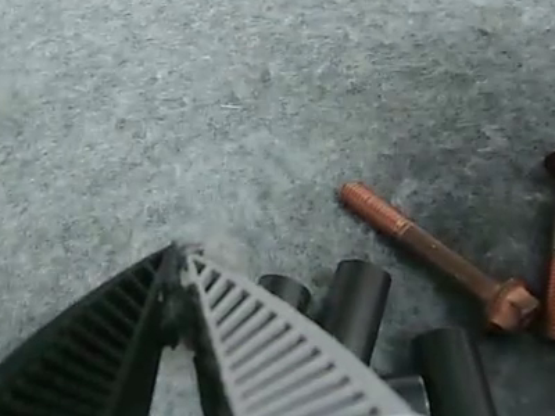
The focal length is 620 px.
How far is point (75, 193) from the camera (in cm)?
26.0
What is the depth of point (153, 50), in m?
0.315
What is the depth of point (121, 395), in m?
0.091
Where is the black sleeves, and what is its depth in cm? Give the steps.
Position in the image: (357, 308)
Edge pixels: (322, 300), (381, 317)
Apparent size = √((381 − 322)² + (317 − 300)²) = 61 px
Actual size ≈ 1.8 cm
Depth = focal length × actual size / apparent size = 620 × 1.8 / 61 = 18.3 cm
